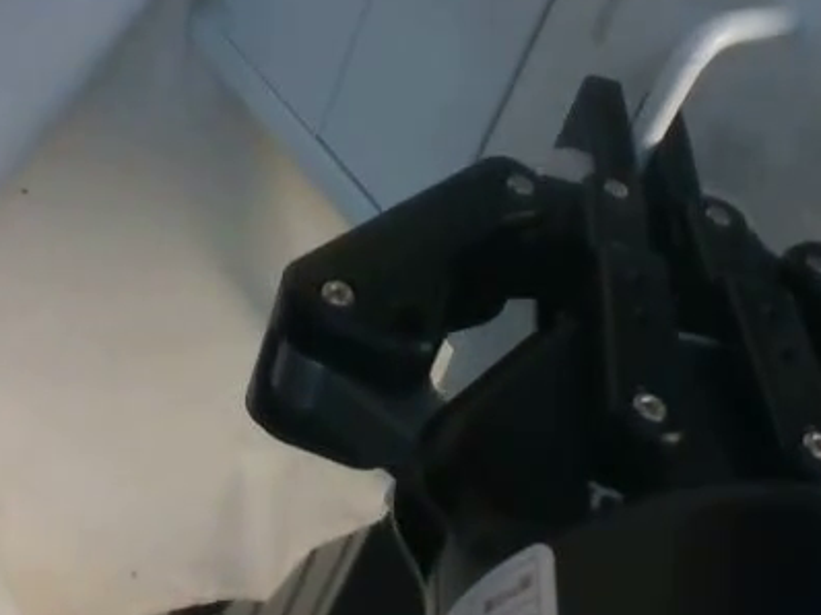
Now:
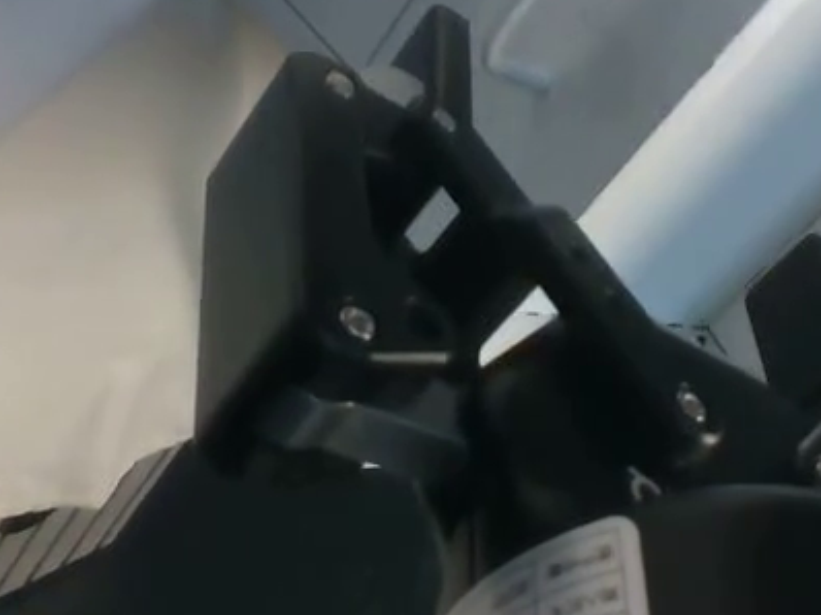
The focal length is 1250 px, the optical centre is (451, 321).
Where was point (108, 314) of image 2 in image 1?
[209, 405]
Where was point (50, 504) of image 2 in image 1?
[214, 596]
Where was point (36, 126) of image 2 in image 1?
[30, 221]
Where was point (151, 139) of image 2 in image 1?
[184, 222]
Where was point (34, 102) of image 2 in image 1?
out of view
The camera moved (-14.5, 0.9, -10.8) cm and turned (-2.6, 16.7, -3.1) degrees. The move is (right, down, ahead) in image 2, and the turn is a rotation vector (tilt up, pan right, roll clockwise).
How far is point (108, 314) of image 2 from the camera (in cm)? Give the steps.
Match in image 1: (209, 405)
Lens distortion: small
Without the rotation = (209, 405) rotated by (2.6, -16.7, 3.1) degrees = (-206, 329)
Parallax in x = -206 − 108 = -314 px
Pixels from centre = -206 − 451 = -657 px
Depth = (focal length × move right − pixels from centre × move ahead) ÷ parallax = (1250 × (-14.5) − (-657) × (-10.8)) ÷ (-314) = (-18125 − 7095.6) ÷ (-314) = -25220.6 ÷ (-314) = 80.3 cm
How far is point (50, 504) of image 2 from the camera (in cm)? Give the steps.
Match in image 1: (214, 596)
Lens distortion: small
Without the rotation = (214, 596) rotated by (2.6, -16.7, 3.1) degrees = (-209, 538)
Parallax in x = -209 − 50 = -259 px
Pixels from centre = -209 − 451 = -660 px
Depth = (focal length × move right − pixels from centre × move ahead) ÷ parallax = (1250 × (-14.5) − (-660) × (-10.8)) ÷ (-259) = (-18125 − 7128) ÷ (-259) = -25253 ÷ (-259) = 97.5 cm
